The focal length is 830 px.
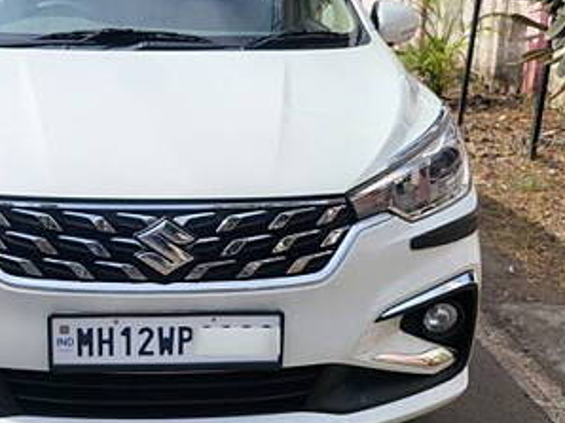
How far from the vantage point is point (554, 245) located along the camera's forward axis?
15.0 feet

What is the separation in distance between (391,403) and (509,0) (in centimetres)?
599

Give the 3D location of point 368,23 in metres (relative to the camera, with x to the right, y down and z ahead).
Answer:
(0.33, -0.72, 3.24)

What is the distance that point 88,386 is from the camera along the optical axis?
200 centimetres

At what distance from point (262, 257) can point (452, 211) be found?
1.88ft

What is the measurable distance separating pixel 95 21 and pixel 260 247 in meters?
1.36

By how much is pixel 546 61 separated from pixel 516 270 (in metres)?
1.87

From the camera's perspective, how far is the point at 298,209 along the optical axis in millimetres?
2043

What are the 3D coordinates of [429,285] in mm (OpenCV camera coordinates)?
(373, 189, 2219)

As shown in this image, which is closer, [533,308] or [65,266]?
[65,266]

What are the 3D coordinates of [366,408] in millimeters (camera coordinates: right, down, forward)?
(212, 507, 2202)

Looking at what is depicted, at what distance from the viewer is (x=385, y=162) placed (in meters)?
2.20

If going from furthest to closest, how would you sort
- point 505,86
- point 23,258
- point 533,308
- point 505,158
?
point 505,86, point 505,158, point 533,308, point 23,258

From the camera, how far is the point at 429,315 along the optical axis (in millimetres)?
2256

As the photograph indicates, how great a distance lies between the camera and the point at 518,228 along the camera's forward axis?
481 cm

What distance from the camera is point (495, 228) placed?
4805mm

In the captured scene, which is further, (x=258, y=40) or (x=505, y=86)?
(x=505, y=86)

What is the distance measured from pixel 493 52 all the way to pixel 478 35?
40cm

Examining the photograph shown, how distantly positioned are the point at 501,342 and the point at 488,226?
142 cm

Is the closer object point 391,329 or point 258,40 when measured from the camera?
point 391,329

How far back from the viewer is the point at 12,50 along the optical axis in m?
2.63

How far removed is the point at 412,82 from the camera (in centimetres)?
284

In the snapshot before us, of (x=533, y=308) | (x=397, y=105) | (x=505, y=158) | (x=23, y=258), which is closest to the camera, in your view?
(x=23, y=258)
